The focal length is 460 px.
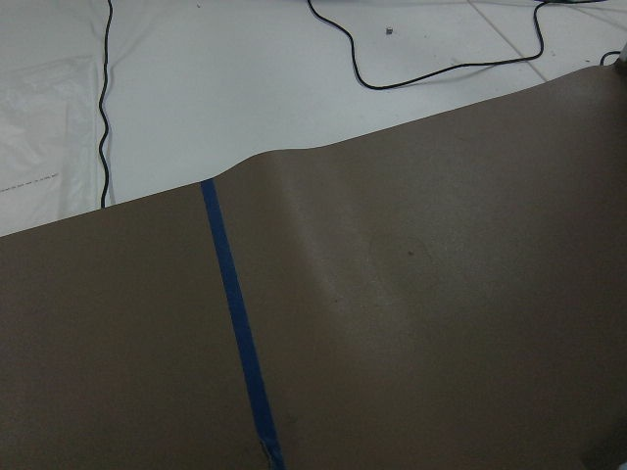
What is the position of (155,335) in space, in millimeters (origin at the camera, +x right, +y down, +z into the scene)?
(-101, 62, 289)

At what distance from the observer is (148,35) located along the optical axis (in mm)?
657

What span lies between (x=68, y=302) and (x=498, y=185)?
1.027 feet

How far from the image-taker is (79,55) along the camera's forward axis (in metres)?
0.641

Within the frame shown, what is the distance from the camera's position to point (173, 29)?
66.1cm

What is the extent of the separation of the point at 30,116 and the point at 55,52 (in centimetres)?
13.4

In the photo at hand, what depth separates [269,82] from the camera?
582 mm

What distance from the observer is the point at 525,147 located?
35.3 centimetres

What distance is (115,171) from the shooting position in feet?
1.686

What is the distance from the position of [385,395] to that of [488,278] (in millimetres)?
102

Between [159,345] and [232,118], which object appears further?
[232,118]

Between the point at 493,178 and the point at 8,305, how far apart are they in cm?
35.4

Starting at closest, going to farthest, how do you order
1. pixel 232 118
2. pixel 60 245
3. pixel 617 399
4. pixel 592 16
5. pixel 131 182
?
pixel 617 399
pixel 60 245
pixel 131 182
pixel 232 118
pixel 592 16

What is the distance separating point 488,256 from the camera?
304mm

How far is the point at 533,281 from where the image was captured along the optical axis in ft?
0.955

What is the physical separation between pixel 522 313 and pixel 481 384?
5.4 centimetres

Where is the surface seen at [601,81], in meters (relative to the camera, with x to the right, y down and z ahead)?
(0.243, -0.132, 0.384)

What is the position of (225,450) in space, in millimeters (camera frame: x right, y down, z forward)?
(-48, 117, 249)

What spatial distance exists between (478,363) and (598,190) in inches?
6.47

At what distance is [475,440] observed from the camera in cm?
24.3

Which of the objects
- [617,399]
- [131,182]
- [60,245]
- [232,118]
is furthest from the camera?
[232,118]

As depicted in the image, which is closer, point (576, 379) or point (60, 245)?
point (576, 379)

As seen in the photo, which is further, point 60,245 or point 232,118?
point 232,118
